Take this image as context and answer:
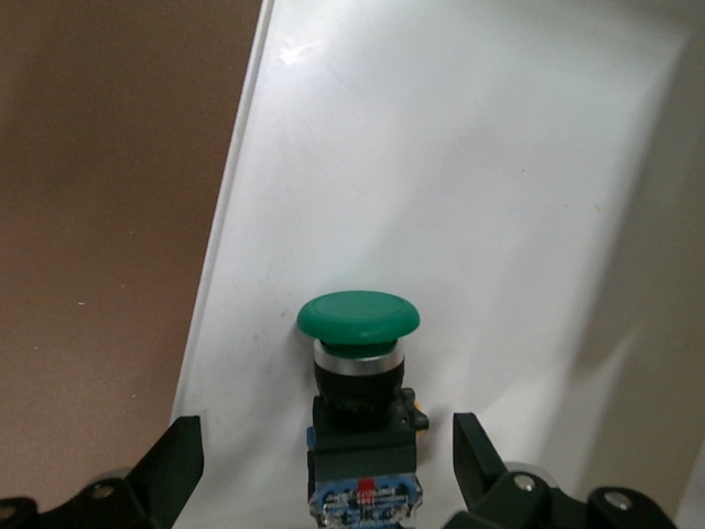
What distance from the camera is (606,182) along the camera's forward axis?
15.8 cm

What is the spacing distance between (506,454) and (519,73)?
14.5 centimetres

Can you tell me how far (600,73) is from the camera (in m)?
0.150

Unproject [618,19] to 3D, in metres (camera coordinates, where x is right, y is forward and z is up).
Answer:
(0.092, 0.147, 0.086)

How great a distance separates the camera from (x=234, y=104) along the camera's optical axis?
218mm

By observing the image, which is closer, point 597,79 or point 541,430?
point 597,79

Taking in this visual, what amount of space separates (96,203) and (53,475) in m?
0.162

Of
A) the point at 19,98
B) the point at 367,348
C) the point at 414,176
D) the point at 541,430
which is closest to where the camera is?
the point at 367,348

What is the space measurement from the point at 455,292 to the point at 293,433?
8.0 cm

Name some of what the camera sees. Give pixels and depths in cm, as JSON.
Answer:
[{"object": "button", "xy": [358, 387], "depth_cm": 12.5}]

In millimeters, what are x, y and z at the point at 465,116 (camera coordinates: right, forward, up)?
(38, 147, 52)

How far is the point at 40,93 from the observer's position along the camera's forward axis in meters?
0.207

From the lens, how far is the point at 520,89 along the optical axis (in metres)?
0.148

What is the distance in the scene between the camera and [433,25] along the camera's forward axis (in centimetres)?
14.0

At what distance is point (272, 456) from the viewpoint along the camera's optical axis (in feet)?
0.525

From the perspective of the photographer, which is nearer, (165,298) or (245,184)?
(245,184)

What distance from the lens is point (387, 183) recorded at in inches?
5.79

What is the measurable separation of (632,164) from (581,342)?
2.74 inches
